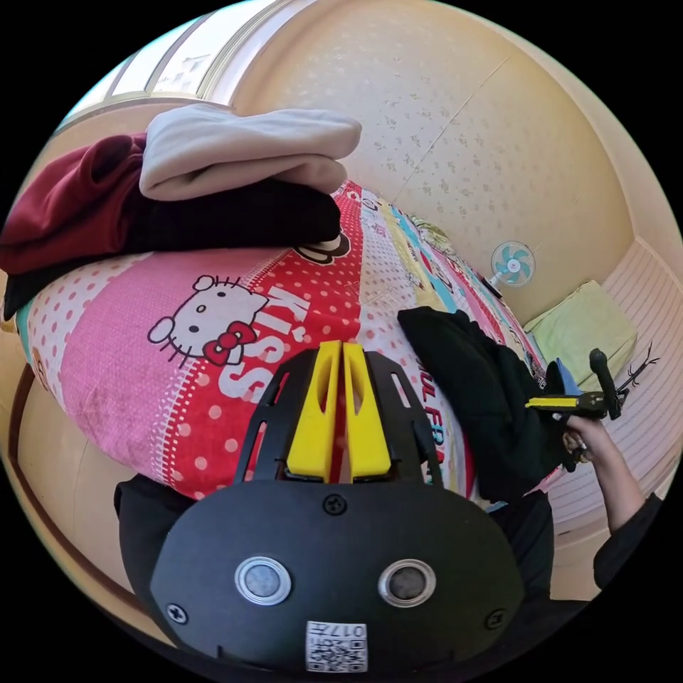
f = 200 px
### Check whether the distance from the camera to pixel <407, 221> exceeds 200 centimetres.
no

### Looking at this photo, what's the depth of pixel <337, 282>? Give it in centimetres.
25.8 centimetres

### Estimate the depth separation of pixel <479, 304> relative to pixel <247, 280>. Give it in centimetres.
53.8 centimetres

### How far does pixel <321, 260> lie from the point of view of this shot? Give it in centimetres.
28.2 centimetres

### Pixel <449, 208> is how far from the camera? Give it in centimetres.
121.7 centimetres

